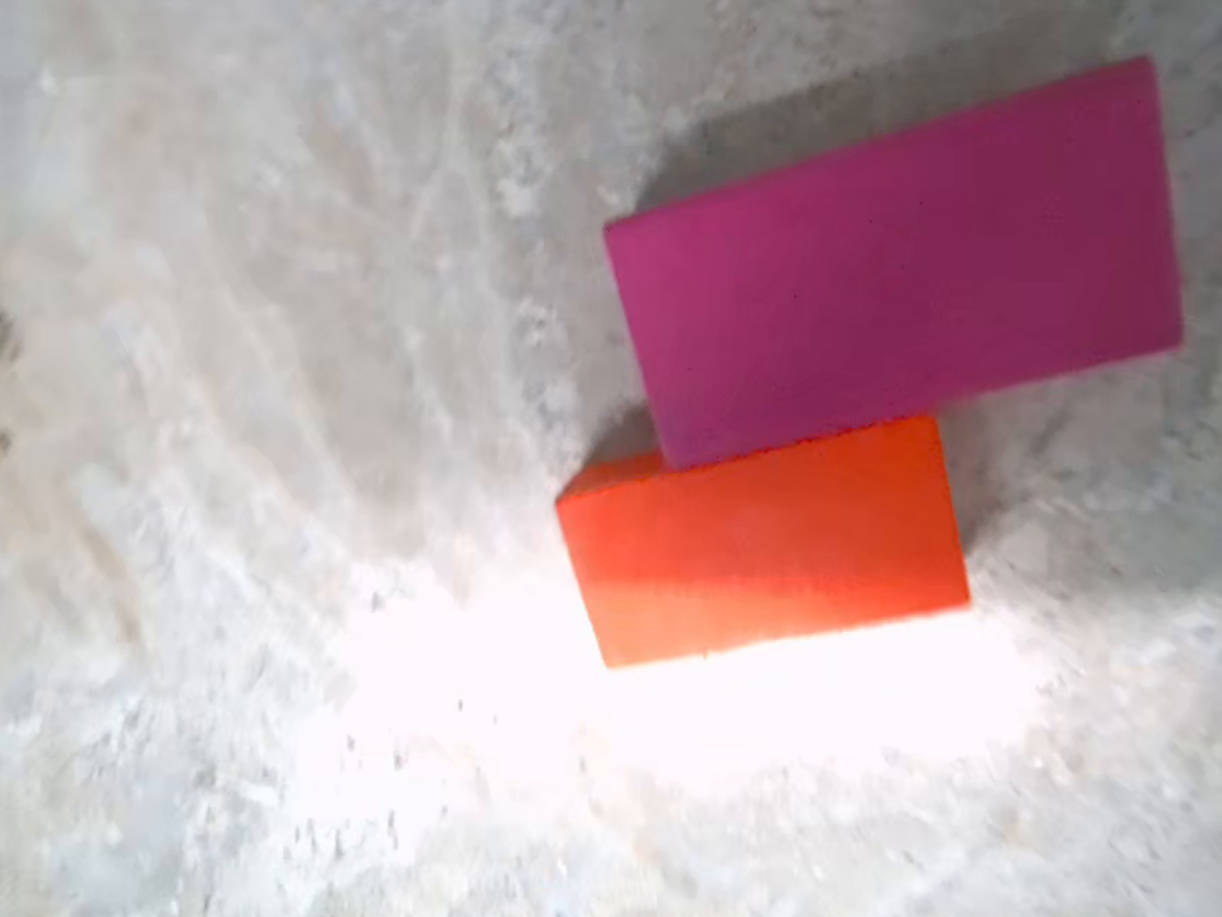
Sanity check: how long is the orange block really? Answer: Roughly 4.9 centimetres.
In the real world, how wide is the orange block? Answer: Roughly 2.3 centimetres.
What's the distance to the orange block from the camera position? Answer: Roughly 12.2 centimetres.
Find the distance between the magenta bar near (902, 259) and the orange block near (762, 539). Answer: Roughly 3.6 centimetres.
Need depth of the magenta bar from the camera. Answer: Roughly 10.8 centimetres.
